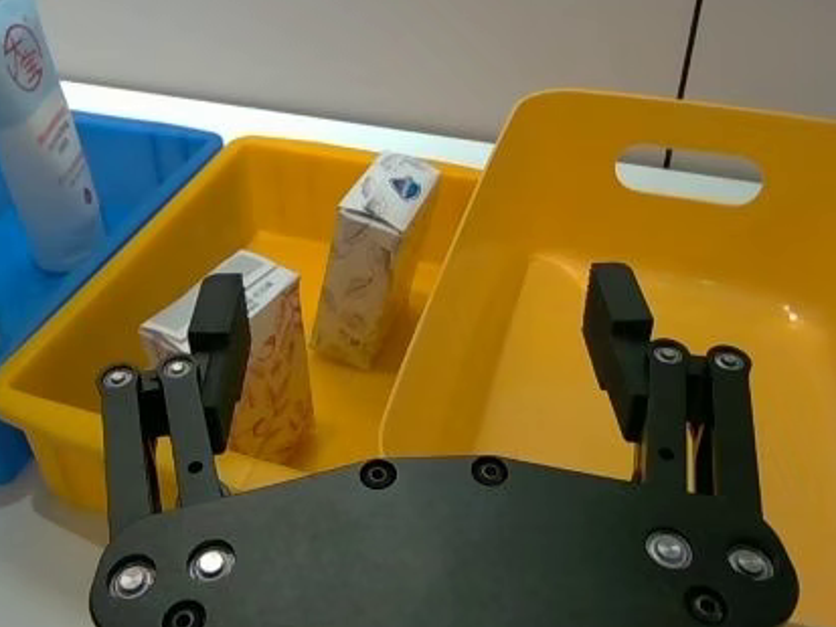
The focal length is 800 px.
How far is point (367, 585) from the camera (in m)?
0.106
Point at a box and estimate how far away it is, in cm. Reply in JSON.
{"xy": [385, 205], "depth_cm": 37.9}
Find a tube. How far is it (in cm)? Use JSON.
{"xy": [3, 37], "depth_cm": 39.8}
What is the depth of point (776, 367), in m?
0.408
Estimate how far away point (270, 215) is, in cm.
51.6
